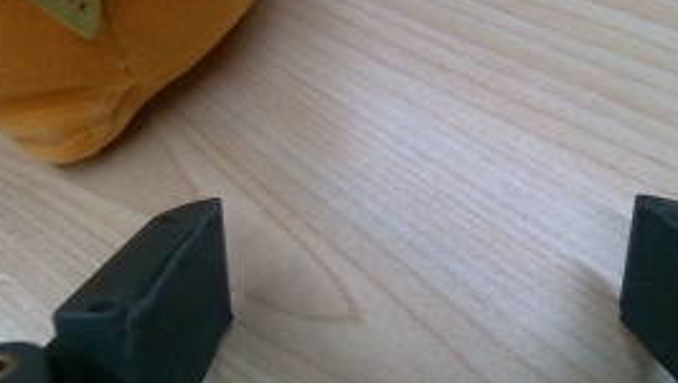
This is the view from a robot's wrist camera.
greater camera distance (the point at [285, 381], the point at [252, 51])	The point at [252, 51].
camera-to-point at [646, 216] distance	81 millimetres.
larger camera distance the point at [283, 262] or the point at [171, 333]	The point at [283, 262].
